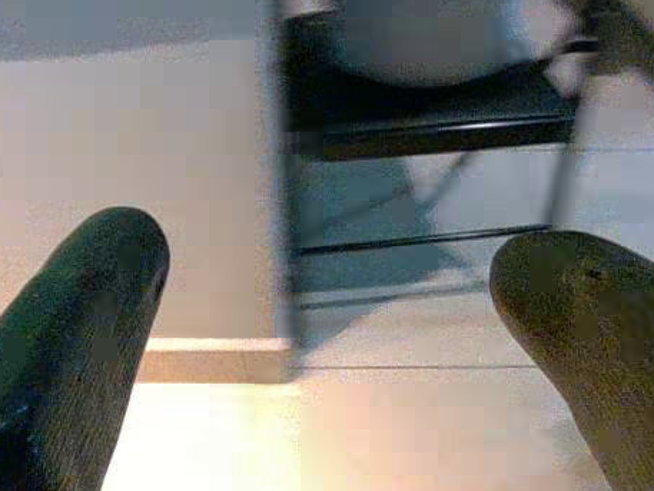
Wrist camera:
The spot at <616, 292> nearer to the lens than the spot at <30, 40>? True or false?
True.
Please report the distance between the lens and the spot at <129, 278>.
Approximately 3.3 inches.
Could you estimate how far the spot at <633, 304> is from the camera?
Approximately 3.0 inches.
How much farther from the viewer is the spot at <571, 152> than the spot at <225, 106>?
Approximately 11.8 inches.
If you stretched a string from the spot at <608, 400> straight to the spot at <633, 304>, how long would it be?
Approximately 0.5 inches.
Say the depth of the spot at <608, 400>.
Approximately 3.1 inches.
